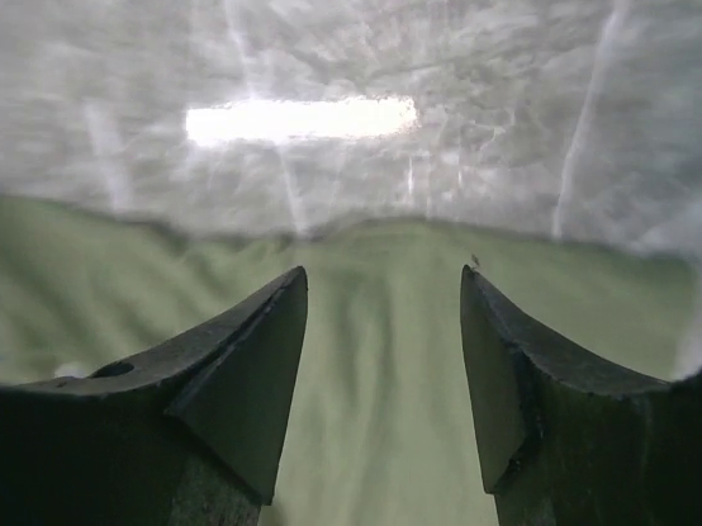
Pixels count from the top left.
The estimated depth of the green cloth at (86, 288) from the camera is 30.8 cm.
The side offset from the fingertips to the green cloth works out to 19.0 cm to the left.
